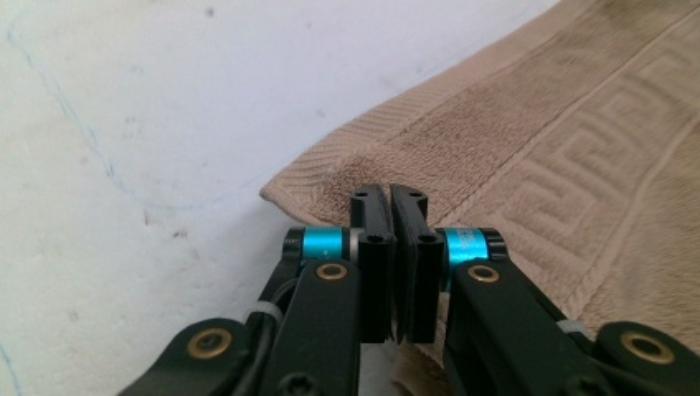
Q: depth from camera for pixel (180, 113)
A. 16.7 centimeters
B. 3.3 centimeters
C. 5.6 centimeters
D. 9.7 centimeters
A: A
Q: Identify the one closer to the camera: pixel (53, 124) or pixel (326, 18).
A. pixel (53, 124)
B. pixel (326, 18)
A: A
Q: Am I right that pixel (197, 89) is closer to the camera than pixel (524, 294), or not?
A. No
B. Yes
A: A
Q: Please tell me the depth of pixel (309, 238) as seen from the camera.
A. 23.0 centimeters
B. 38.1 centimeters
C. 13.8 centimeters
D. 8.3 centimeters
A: D
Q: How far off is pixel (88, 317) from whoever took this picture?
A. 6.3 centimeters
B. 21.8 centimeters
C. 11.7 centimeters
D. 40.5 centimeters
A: C
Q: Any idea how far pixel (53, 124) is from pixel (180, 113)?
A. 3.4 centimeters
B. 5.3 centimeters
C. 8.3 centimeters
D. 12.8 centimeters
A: B
